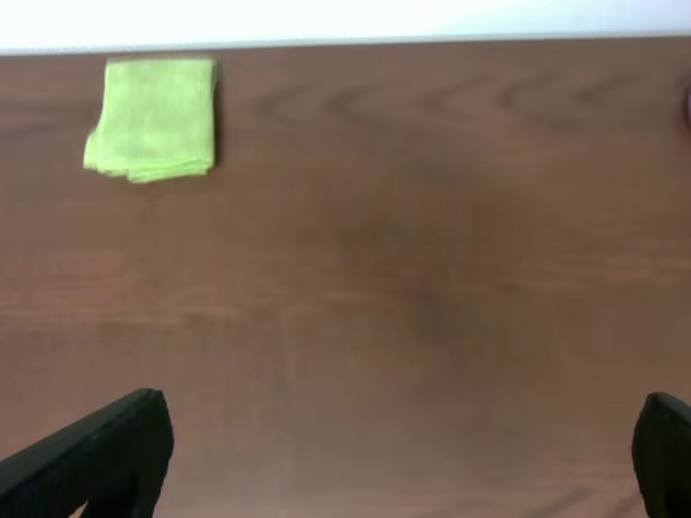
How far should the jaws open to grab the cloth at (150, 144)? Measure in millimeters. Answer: 120
